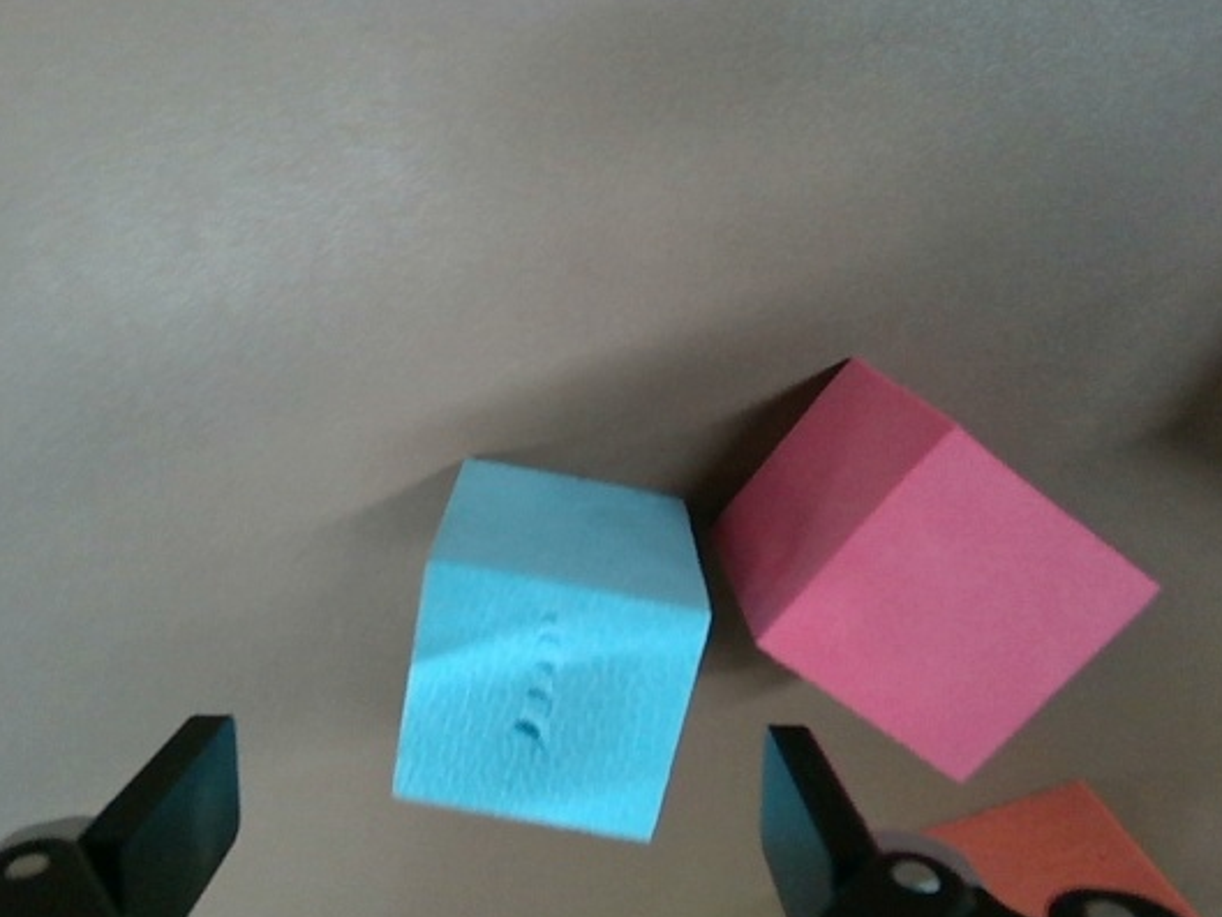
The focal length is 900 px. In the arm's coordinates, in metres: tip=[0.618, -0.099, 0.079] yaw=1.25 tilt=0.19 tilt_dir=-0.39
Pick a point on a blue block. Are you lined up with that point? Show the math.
Blue block: pixel (562, 624)
Where the gripper would land: (509, 696)
Gap right in the image: about 0.011 m
Gap up in the image: about 0.017 m
Image right, in the arm's axes = (cos(yaw), sin(yaw)) = (cos(1.25), sin(1.25)) = (0.315, 0.949)
Image up, in the arm's axes = (-sin(yaw), cos(yaw)) = (-0.949, 0.315)
Move = gap right * image right + gap up * image up = 0.011 * (0.315, 0.949) + 0.017 * (-0.949, 0.315) = (-0.013, 0.016) m
Target = tip + move = (0.618, -0.099) + (-0.013, 0.016) = (0.605, -0.083) m
Distance to move = sqrt((-0.013)^2 + 0.016^2) = 0.021 m
Lined up (within 0.02 m)? 0.021 >= 0.02, so no
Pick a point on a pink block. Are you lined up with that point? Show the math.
Pink block: pixel (902, 571)
Where the gripper would land: (509, 696)
Gap right in the image: about 0.081 m
Gap up in the image: about 0.027 m
Image right, in the arm's axes = (cos(yaw), sin(yaw)) = (cos(1.25), sin(1.25)) = (0.315, 0.949)
Image up, in the arm's axes = (-sin(yaw), cos(yaw)) = (-0.949, 0.315)
Move = gap right * image right + gap up * image up = 0.081 * (0.315, 0.949) + 0.027 * (-0.949, 0.315) = (0.000, 0.085) m
Target = tip + move = (0.618, -0.099) + (0.000, 0.085) = (0.618, -0.014) m
Distance to move = sqrt(0.000^2 + 0.085^2) = 0.085 m
Lined up (within 0.02 m)? 0.085 >= 0.02, so no
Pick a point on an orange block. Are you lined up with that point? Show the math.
Orange block: pixel (1036, 848)
Where the gripper would land: (509, 696)
Gap right in the image: about 0.143 m
Gap up in the image: about -0.080 m
Image right, in the arm's axes = (cos(yaw), sin(yaw)) = (cos(1.25), sin(1.25)) = (0.315, 0.949)
Image up, in the arm's axes = (-sin(yaw), cos(yaw)) = (-0.949, 0.315)
Move = gap right * image right + gap up * image up = 0.143 * (0.315, 0.949) + (-0.080) * (-0.949, 0.315) = (0.121, 0.111) m
Target = tip + move = (0.618, -0.099) + (0.121, 0.111) = (0.739, 0.012) m
Distance to move = sqrt(0.121^2 + 0.111^2) = 0.164 m
Lined up (within 0.02 m)? 0.164 >= 0.02, so no
